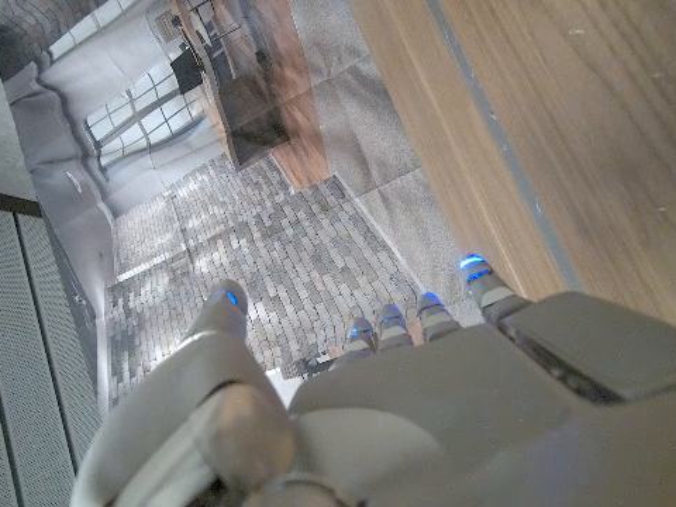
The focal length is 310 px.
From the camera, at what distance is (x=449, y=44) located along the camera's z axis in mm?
280

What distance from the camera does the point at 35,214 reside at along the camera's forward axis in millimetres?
1412

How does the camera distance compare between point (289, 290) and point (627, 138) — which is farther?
point (289, 290)

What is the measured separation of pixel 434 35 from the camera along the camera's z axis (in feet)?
0.997

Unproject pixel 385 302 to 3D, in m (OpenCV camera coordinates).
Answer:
(0.083, 0.082, 0.572)

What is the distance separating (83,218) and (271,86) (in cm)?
52.3

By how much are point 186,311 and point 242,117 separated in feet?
1.277

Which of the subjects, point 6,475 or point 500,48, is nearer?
point 500,48

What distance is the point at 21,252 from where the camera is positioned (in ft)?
4.201

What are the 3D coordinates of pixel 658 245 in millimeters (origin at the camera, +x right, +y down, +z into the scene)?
(145, -3, 156)

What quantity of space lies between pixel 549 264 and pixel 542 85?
0.129m

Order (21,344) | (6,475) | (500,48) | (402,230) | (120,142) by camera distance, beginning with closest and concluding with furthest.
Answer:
(500,48), (402,230), (120,142), (6,475), (21,344)

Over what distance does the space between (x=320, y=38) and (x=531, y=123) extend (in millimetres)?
527

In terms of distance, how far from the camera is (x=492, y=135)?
26.9cm

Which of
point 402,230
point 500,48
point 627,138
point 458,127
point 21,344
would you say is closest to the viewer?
point 627,138

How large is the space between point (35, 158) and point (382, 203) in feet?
2.803

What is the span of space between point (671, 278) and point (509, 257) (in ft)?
0.595

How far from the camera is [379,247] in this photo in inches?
22.65

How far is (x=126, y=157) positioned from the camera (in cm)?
66.7

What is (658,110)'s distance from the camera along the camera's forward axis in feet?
0.436

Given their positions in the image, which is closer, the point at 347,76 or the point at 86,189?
the point at 347,76

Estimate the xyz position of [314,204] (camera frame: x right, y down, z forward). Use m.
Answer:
(-0.046, -0.083, 0.594)

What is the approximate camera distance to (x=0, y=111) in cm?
99.6
